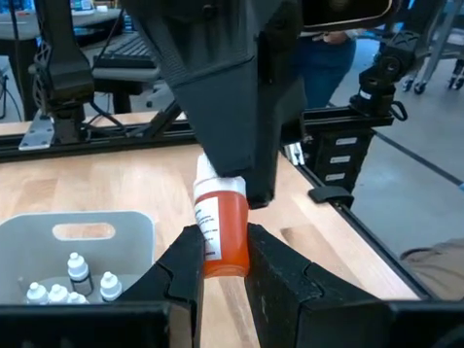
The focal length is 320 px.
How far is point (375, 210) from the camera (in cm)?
169.6
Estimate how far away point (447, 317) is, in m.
0.035
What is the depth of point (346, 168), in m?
0.674
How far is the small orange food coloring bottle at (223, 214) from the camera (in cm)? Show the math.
True span ≈ 1.6 cm
Edge pixels: (195, 216), (247, 214)
Span in the image = √((247 − 195)² + (216 − 214)²) = 52 px
Distance from the camera = focal length × true span / span in the image = 320 × 1.6 / 52 = 9.8 cm
